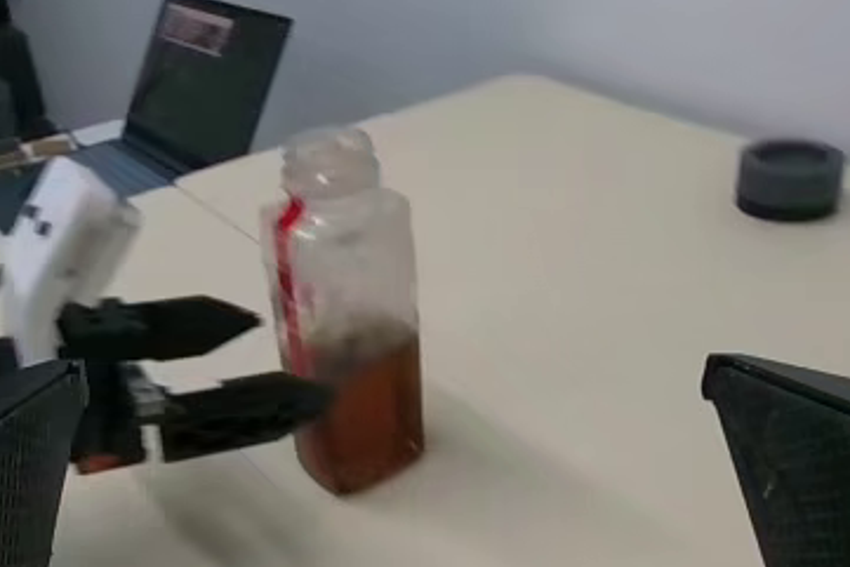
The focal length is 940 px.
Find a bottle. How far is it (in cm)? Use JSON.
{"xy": [340, 241], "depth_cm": 34.7}
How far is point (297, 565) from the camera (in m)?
0.376
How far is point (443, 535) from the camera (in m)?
0.382
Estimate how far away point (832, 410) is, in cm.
7.9
